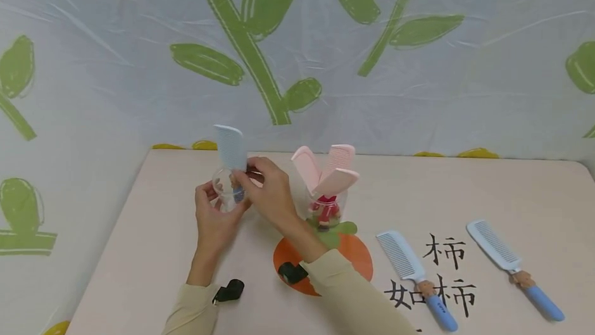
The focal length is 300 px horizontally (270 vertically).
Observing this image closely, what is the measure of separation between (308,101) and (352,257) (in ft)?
1.086

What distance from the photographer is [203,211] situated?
515 mm

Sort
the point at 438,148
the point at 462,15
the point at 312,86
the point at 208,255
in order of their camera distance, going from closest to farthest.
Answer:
the point at 462,15 < the point at 208,255 < the point at 312,86 < the point at 438,148

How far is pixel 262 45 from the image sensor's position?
484 millimetres

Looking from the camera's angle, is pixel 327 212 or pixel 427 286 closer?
pixel 427 286

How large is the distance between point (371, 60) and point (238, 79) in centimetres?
23.1

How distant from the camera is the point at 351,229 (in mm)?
571

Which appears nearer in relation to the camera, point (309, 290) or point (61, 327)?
point (309, 290)

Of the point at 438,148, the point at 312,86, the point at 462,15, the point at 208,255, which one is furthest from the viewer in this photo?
the point at 438,148

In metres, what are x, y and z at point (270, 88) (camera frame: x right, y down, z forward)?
(-0.049, -0.157, 0.553)

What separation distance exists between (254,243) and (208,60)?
1.227 feet

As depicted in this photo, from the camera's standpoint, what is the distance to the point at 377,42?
456 millimetres

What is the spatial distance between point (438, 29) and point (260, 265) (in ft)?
1.681

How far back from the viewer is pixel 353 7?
1.352ft

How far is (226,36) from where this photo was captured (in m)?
0.472

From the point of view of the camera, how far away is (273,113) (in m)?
0.607

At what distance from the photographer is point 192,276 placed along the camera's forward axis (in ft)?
1.485

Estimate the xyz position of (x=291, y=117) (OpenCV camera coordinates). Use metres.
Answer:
(-0.012, -0.111, 0.612)

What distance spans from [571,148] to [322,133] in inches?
20.20

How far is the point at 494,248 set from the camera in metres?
0.534

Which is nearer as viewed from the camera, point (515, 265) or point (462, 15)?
point (462, 15)

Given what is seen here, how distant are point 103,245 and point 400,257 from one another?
580 mm

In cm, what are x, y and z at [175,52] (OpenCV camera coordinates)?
(-19.6, -20.1, 49.2)
